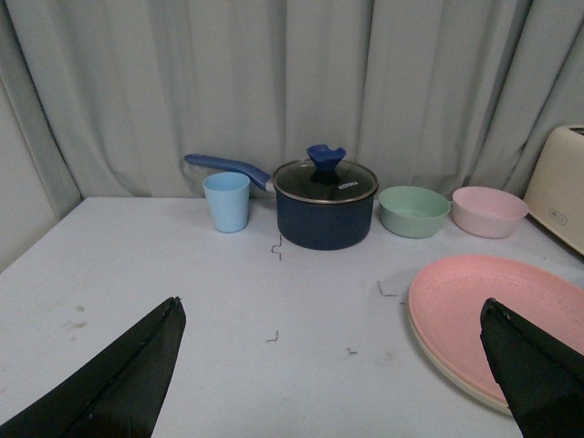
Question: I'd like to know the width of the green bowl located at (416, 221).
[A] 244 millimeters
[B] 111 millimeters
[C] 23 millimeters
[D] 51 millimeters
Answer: B

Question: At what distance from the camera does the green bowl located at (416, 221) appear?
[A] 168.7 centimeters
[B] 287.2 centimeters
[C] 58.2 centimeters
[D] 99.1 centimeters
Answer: C

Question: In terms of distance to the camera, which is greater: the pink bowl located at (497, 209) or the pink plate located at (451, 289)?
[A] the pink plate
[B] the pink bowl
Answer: B

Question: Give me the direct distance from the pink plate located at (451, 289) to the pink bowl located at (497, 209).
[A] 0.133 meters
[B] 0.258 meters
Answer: B

